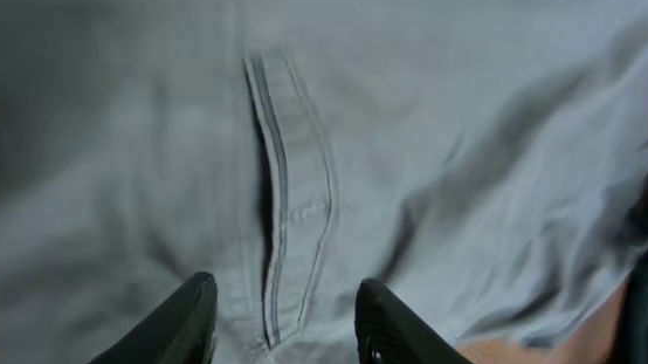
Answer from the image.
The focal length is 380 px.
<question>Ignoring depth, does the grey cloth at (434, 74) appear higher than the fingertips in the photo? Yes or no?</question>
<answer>Yes.</answer>
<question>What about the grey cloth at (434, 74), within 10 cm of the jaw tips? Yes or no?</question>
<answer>No.</answer>
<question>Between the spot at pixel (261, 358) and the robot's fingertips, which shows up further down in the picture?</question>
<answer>The spot at pixel (261, 358).</answer>
